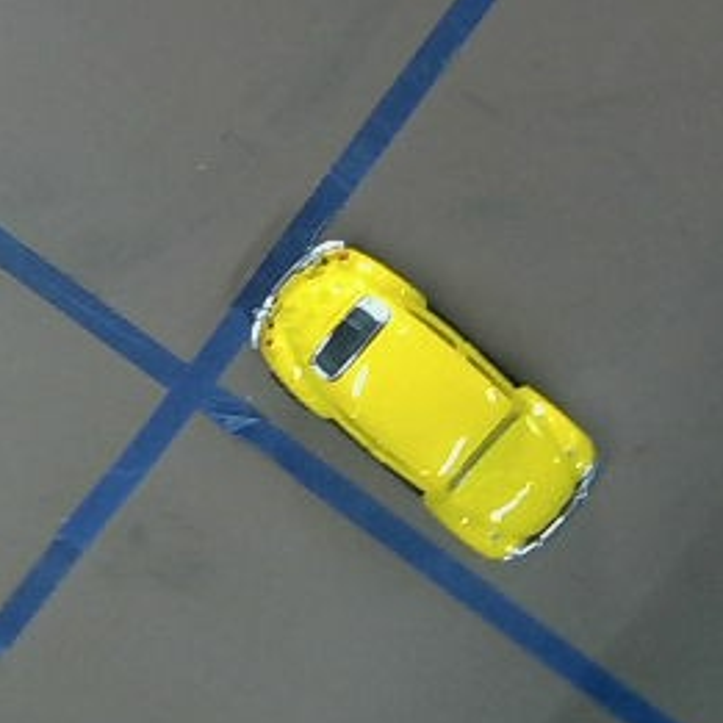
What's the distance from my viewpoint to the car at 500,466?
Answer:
14.7 in
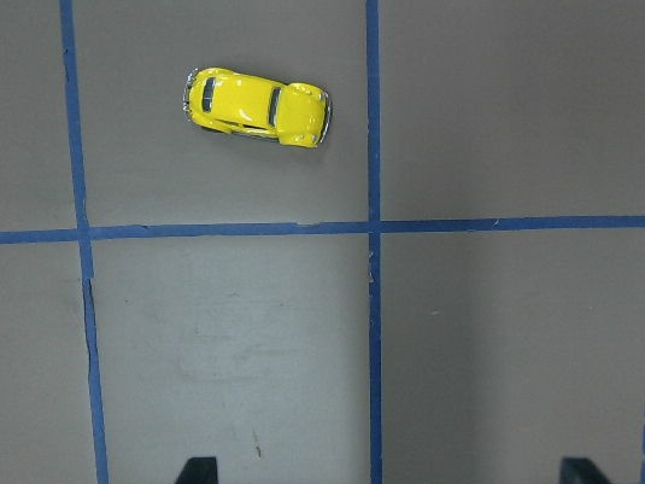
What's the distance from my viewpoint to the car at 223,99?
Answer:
17.1 in
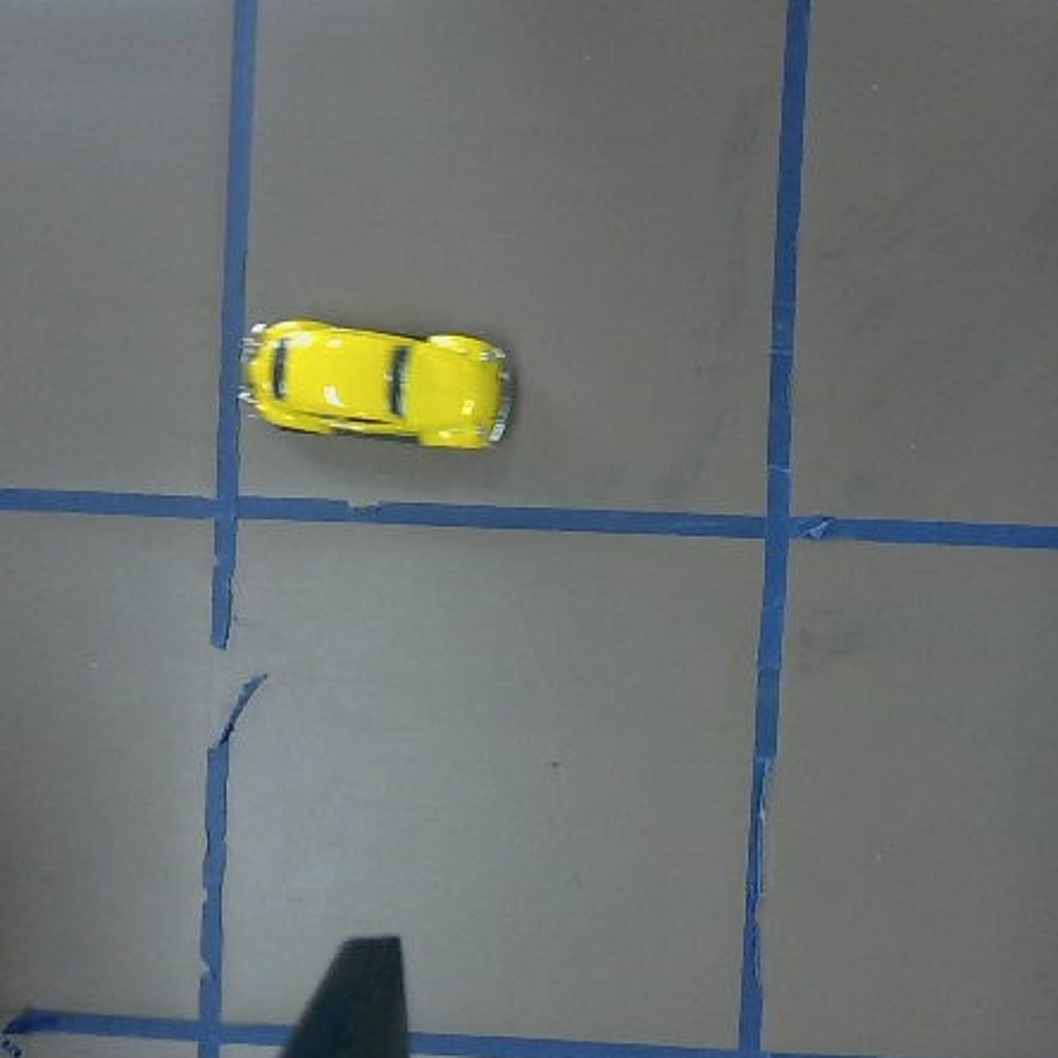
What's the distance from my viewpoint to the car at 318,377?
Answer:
18.0 in
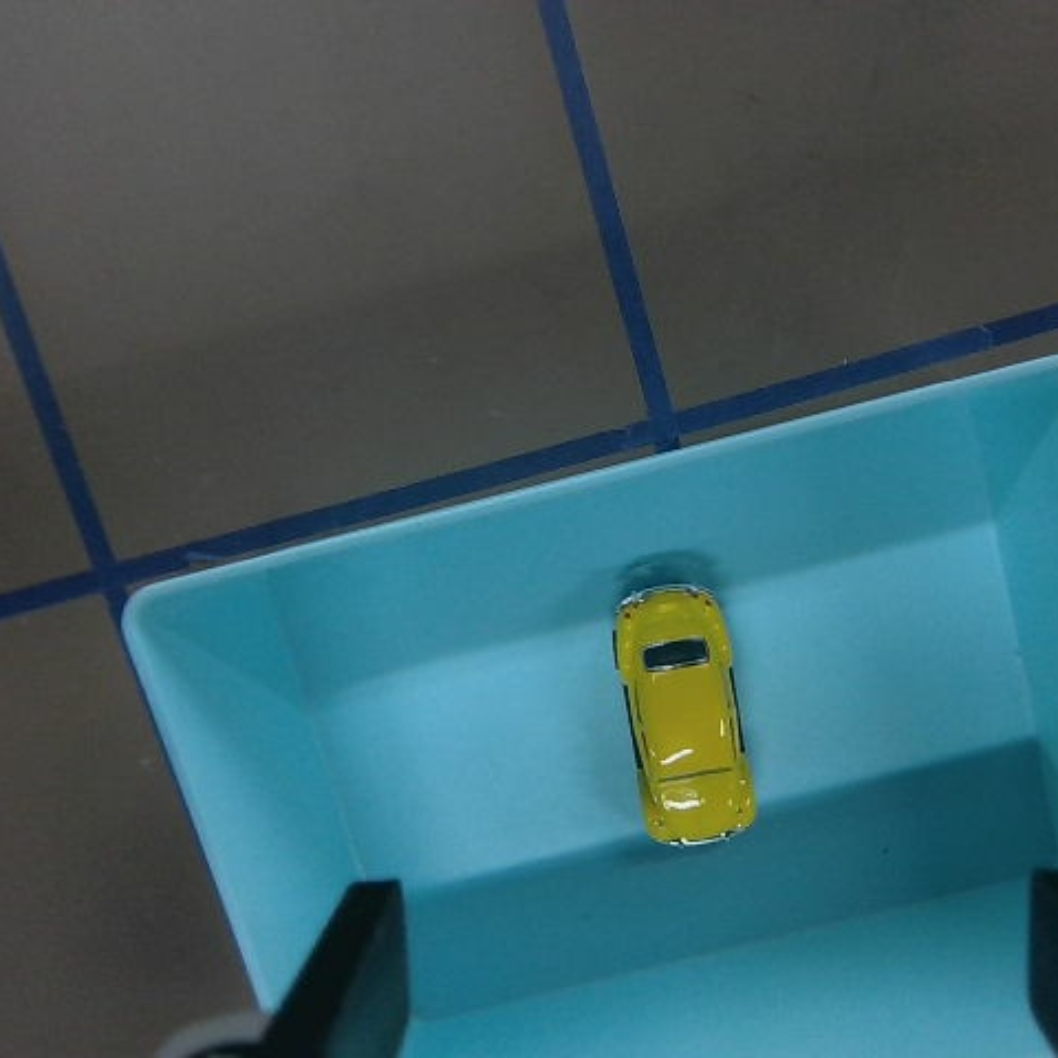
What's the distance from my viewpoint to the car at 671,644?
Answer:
15.8 in
